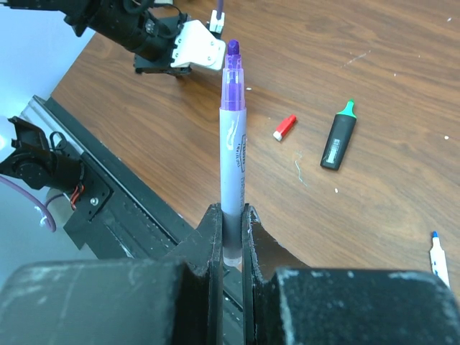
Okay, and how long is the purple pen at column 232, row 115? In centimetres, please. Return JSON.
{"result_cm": 9.8}
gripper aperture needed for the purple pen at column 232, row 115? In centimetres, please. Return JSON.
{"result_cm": 1.1}
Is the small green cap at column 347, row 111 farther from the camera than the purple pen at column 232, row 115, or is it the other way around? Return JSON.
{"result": "small green cap"}
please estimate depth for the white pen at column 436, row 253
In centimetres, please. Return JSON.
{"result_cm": 30.0}
